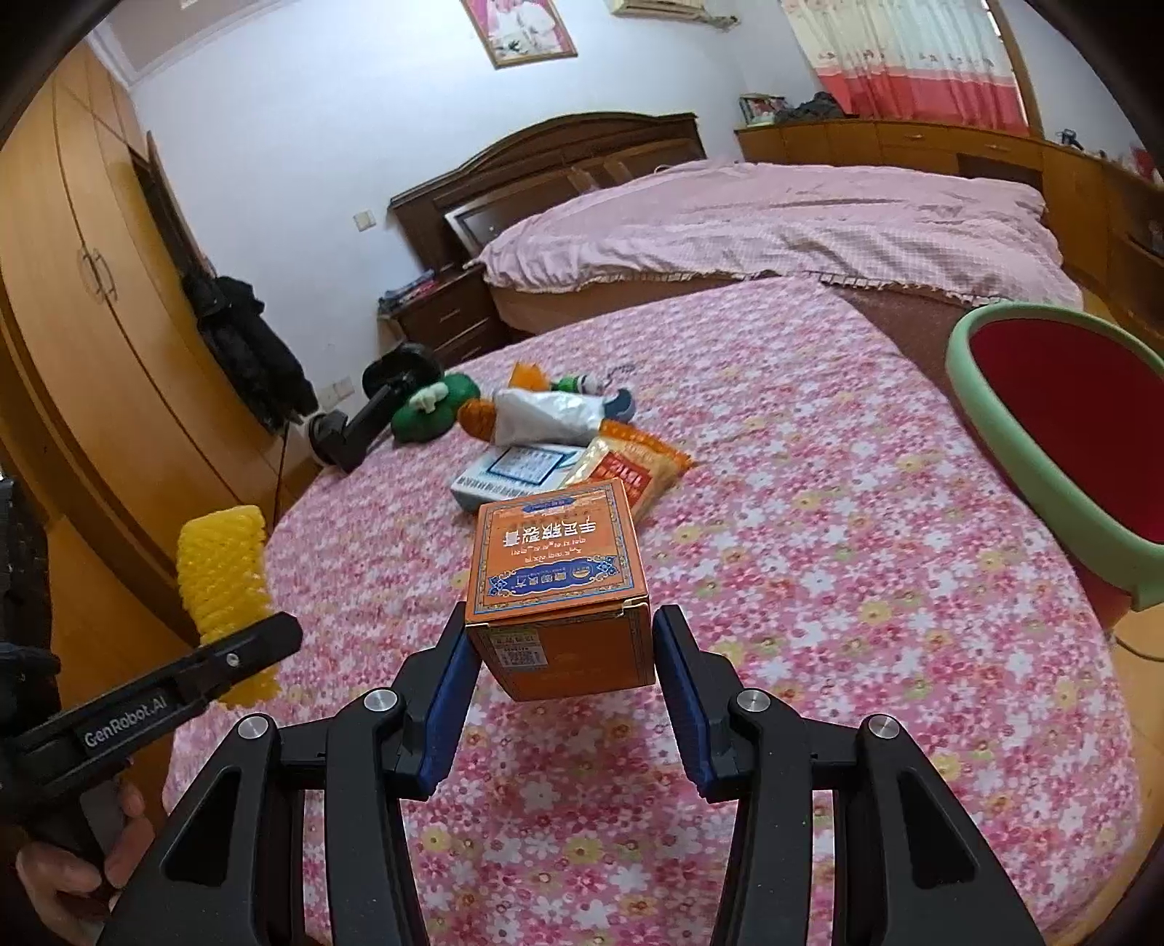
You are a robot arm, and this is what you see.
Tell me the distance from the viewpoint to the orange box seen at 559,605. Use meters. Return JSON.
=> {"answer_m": 0.100}
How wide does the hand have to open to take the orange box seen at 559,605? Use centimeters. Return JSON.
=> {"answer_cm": 4.3}
